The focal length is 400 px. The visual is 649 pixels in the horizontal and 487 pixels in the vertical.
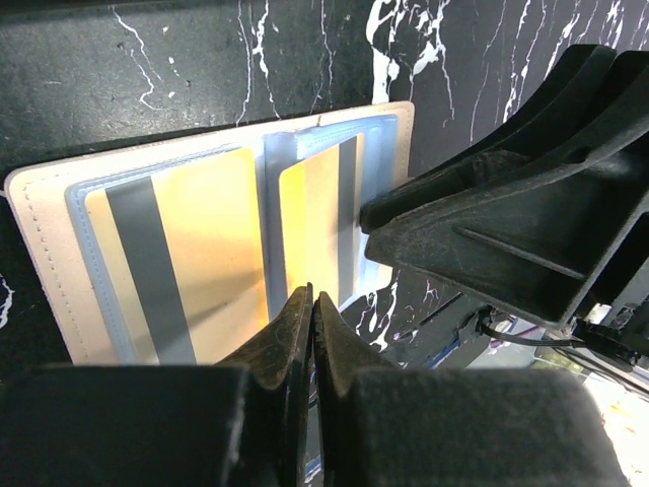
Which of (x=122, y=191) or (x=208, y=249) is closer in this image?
(x=122, y=191)

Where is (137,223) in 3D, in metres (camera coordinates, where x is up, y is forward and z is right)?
(0.007, 0.117, -0.053)

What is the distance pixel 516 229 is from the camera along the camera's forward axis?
0.499 feet

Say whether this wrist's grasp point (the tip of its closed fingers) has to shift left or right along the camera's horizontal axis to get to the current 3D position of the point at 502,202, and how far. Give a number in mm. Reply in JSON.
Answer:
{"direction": "right", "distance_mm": 71}

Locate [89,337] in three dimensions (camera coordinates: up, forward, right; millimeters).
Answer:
(-28, 121, -70)

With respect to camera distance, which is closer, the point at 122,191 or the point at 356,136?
the point at 122,191

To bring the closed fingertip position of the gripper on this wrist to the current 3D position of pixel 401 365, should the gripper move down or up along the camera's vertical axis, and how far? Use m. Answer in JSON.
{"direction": "down", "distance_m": 0.078}

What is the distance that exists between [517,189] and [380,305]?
0.130 m

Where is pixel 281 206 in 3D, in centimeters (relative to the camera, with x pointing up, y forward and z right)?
(1.5, 14.9, -1.3)

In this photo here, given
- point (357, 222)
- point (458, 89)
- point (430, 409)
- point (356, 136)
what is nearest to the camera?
point (430, 409)

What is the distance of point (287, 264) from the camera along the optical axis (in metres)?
0.166

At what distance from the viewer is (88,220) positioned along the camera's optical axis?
0.108 meters

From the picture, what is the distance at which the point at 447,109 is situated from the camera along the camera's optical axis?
0.214m

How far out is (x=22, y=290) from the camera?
0.109 metres

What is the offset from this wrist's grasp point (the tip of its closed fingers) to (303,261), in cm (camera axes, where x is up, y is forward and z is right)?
(1.3, 2.2, -0.4)

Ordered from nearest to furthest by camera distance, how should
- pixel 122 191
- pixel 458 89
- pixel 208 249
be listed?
pixel 122 191, pixel 208 249, pixel 458 89

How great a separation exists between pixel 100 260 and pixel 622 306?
182mm

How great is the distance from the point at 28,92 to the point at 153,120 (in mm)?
30

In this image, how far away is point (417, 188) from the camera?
17.9cm

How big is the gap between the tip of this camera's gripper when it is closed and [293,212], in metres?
0.033

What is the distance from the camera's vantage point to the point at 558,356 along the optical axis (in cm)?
73.1

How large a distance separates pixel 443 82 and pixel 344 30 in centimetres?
7.7

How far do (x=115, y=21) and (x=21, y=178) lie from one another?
0.148 feet

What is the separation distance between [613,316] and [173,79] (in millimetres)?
175

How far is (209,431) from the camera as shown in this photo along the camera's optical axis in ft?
0.104

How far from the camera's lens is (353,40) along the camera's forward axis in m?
0.151

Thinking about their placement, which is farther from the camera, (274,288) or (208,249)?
(274,288)
